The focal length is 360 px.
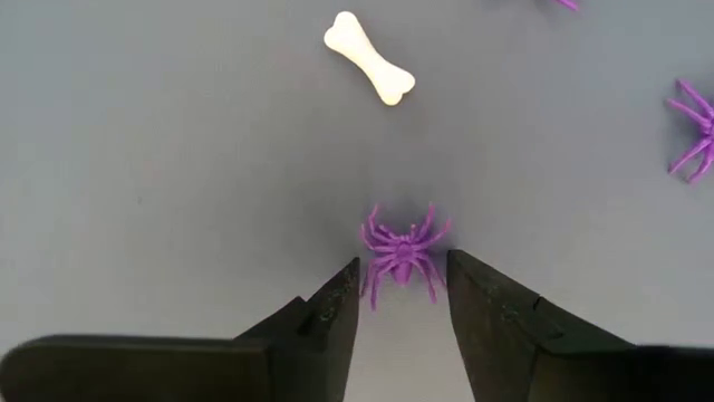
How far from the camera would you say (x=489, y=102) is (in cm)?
9.9

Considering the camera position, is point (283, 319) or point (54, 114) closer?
point (283, 319)

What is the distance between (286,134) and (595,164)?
3.54 inches

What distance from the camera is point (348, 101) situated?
9.6 cm

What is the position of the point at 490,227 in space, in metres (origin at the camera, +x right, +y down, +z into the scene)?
(0.039, 0.007, 0.108)

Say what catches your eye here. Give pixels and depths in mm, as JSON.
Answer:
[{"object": "white bone", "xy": [368, 56], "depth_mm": 89}, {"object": "purple spider", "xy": [402, 251], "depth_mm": 106}, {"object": "outer legs", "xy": [374, 297], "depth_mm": 109}]

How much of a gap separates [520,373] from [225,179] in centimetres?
8.2

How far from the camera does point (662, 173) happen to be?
108 millimetres

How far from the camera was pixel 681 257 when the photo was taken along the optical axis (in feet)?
0.38

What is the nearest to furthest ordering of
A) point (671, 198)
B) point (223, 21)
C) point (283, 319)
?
point (283, 319), point (223, 21), point (671, 198)

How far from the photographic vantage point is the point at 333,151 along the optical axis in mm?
99

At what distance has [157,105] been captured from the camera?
92mm

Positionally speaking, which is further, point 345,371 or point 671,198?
point 671,198

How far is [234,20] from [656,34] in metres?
0.11

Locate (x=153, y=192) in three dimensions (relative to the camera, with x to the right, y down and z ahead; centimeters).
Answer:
(-5.6, -0.3, 9.6)

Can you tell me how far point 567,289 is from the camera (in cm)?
11.6

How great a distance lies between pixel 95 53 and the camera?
8.8cm
